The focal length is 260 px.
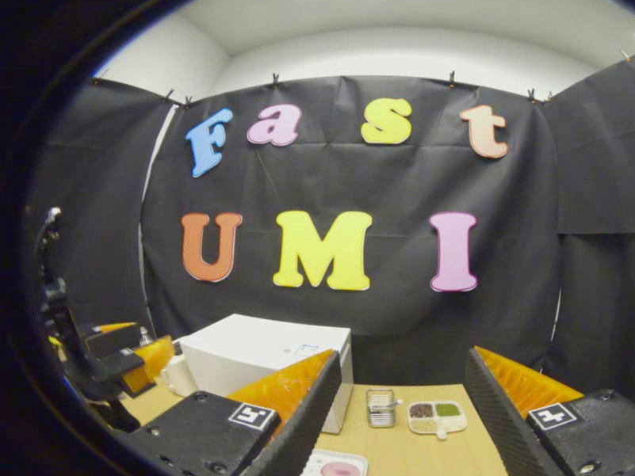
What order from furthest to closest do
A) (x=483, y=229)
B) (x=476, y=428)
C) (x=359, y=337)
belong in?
(x=359, y=337), (x=483, y=229), (x=476, y=428)

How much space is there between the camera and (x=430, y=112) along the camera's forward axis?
85.6cm

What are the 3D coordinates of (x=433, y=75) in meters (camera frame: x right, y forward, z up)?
(0.444, 0.858, 0.874)

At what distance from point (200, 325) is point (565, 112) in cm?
190.1

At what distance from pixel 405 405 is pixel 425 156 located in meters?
0.974

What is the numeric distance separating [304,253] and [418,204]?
0.465 metres

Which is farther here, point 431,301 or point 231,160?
point 231,160

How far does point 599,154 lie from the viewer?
38.3 cm

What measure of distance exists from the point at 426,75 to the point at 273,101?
0.713 metres

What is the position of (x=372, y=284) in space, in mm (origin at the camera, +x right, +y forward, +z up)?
(192, 880, -191)

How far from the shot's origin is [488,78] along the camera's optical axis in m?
0.777

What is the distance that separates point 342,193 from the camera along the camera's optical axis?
93.7 cm

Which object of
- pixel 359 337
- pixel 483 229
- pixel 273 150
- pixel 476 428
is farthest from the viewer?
pixel 273 150

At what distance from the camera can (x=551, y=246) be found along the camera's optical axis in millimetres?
645

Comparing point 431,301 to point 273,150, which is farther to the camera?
point 273,150

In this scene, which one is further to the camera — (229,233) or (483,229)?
(229,233)

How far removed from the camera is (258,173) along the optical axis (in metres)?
1.010

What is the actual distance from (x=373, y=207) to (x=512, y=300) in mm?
662

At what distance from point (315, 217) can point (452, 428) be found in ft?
2.950

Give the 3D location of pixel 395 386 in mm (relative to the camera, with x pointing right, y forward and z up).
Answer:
(221, 673, -557)

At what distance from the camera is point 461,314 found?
760mm

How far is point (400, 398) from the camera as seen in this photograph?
59.9 cm

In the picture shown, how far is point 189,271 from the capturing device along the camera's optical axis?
1.070 meters
